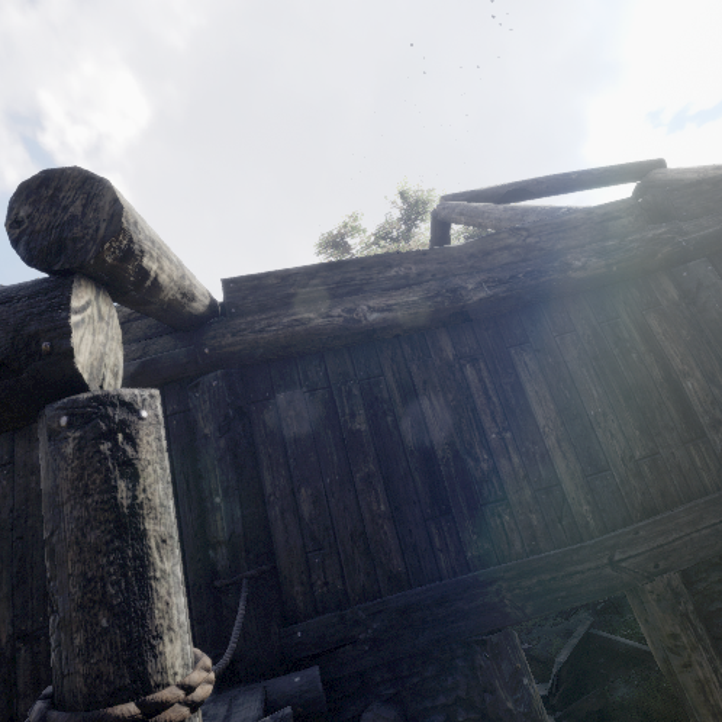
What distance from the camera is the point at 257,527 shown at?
358 cm

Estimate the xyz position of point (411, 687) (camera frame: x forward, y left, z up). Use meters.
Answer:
(3.41, -0.36, -2.38)

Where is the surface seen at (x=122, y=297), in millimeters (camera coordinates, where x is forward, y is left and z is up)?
(2347, 1209, 321)

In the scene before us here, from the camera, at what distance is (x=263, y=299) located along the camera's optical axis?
4.14 meters

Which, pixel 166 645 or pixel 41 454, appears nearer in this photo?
pixel 166 645

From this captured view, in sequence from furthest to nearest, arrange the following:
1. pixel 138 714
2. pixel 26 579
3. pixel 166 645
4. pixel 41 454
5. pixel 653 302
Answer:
pixel 653 302 → pixel 26 579 → pixel 41 454 → pixel 166 645 → pixel 138 714

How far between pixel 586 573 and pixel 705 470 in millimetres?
1451

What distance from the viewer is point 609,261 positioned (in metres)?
4.48

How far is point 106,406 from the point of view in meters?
1.62

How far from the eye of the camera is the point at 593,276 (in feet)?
14.6

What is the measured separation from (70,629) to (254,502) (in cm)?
221

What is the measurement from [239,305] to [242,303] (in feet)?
0.09

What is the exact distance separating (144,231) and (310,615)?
2940 millimetres

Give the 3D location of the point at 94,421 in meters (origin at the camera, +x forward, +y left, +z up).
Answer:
(1.58, 0.91, -0.20)

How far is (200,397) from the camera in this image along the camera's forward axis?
3779mm

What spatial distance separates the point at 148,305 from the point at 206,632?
241cm

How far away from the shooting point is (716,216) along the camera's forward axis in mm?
4781

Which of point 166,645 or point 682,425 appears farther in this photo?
point 682,425

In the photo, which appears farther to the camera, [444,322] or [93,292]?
[444,322]

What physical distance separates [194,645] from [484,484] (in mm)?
2500

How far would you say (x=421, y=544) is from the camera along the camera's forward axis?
369 centimetres

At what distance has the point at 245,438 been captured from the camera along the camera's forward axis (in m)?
3.76

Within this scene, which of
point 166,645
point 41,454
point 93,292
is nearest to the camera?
point 166,645
